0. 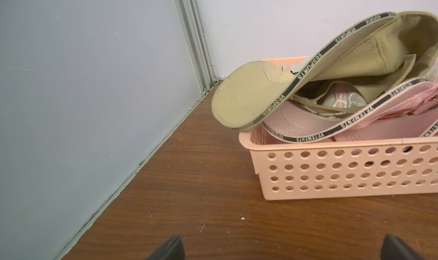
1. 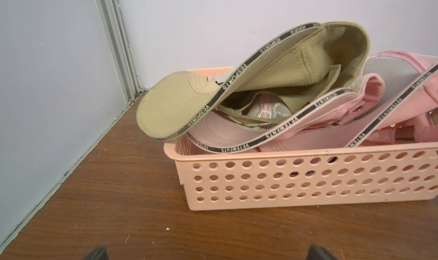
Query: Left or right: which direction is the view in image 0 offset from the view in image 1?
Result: Left.
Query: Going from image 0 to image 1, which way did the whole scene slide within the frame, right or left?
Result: Left.
